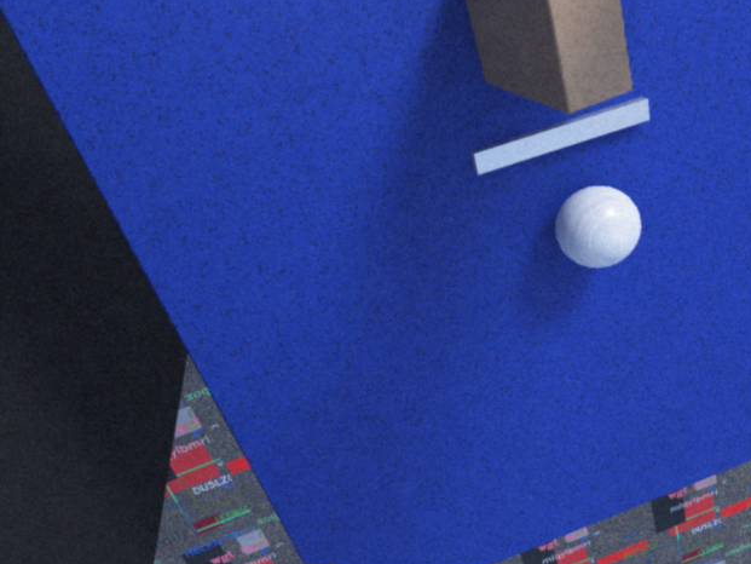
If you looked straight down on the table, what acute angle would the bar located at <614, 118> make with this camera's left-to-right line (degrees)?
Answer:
15
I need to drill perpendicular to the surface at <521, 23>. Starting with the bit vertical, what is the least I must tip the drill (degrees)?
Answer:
90
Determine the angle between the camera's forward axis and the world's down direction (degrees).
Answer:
26
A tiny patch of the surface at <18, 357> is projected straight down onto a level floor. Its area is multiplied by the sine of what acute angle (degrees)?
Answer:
0
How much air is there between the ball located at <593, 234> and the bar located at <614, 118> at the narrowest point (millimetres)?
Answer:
32
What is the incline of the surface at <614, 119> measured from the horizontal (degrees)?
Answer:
0
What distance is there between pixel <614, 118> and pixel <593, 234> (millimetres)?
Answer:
85
